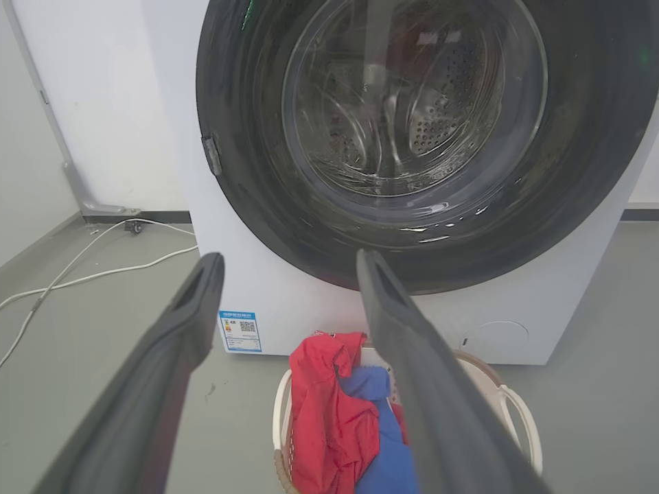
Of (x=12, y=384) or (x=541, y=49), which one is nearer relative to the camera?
(x=541, y=49)

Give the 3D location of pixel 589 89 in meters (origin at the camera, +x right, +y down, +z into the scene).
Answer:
(0.274, -0.166, 0.355)

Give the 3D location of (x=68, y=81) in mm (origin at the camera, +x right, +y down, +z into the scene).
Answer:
(-799, -508, 939)

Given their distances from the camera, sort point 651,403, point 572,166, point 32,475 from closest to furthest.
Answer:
point 572,166 → point 32,475 → point 651,403

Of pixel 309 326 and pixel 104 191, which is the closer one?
pixel 309 326

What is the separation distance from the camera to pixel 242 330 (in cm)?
63.2

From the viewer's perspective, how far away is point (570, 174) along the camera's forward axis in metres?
0.401

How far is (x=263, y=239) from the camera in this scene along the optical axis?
1.554ft

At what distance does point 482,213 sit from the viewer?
44.9cm

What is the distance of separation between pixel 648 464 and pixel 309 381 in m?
0.543

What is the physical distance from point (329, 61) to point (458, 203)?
259 millimetres

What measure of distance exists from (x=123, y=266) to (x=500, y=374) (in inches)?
40.48

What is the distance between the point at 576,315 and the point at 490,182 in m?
0.529

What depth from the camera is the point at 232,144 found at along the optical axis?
40.2 centimetres

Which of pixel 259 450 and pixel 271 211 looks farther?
pixel 259 450

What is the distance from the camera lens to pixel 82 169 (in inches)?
43.18

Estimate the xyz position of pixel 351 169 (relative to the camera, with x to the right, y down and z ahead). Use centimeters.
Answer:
(3.1, -11.4, 49.5)

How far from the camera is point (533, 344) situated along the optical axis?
0.618 m

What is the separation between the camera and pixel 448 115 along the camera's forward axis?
45.3cm

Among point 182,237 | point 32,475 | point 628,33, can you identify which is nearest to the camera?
point 628,33

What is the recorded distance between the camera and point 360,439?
0.471m

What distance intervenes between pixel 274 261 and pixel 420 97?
1.039 feet

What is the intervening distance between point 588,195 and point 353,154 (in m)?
0.292
